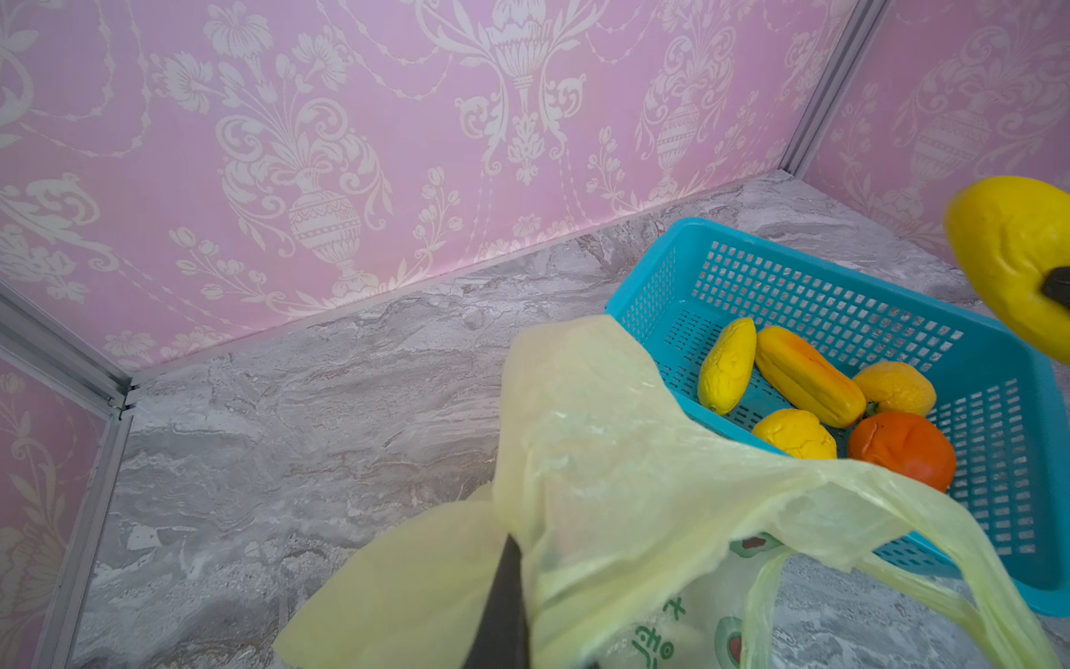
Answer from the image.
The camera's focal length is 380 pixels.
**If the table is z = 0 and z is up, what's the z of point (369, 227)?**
0.091 metres

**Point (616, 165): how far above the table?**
0.086 metres

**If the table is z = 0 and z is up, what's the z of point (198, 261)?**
0.106 metres

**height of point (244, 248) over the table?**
0.106 metres

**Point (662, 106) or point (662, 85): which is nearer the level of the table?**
point (662, 106)

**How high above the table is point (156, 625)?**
0.000 metres

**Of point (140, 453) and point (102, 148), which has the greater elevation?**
point (102, 148)

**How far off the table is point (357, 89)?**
0.244 metres

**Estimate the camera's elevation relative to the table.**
0.386 metres

